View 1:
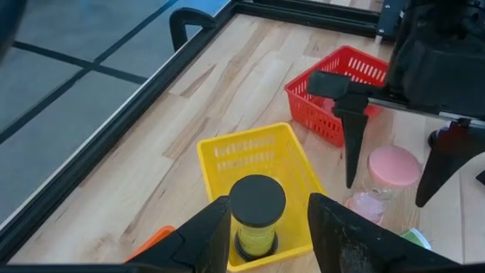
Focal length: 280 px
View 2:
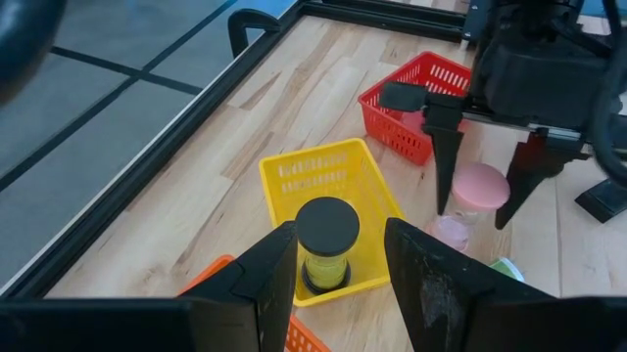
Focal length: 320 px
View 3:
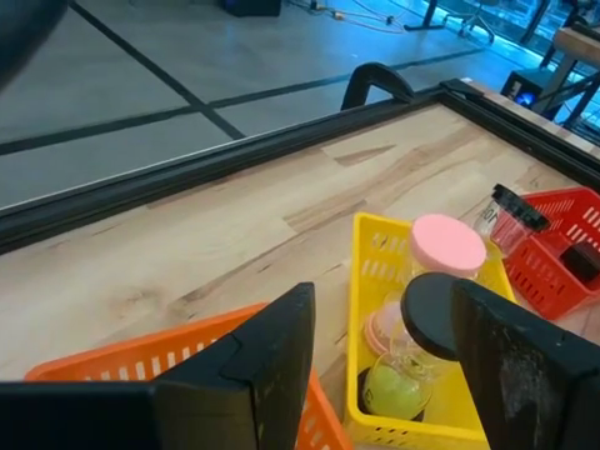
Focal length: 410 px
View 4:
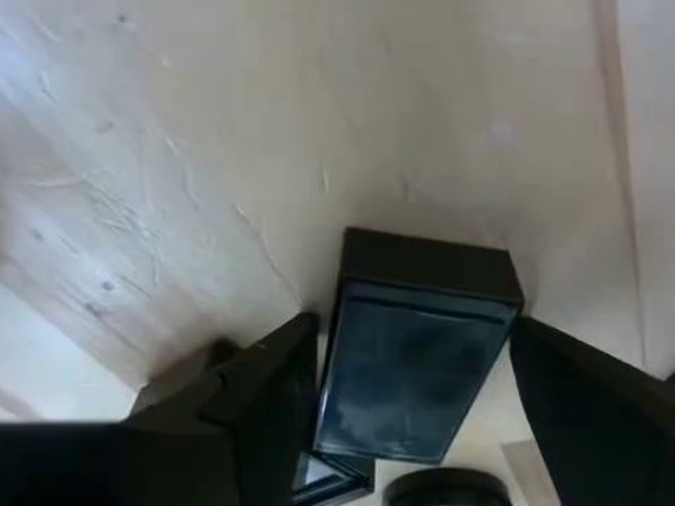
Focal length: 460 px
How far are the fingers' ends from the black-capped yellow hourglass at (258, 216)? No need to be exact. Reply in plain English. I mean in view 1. Straight-line range from the fingertips to the black-capped yellow hourglass at (258, 216): 11 centimetres.
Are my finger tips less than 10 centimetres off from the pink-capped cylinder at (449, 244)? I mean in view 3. No
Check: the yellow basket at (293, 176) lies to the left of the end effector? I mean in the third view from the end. Yes
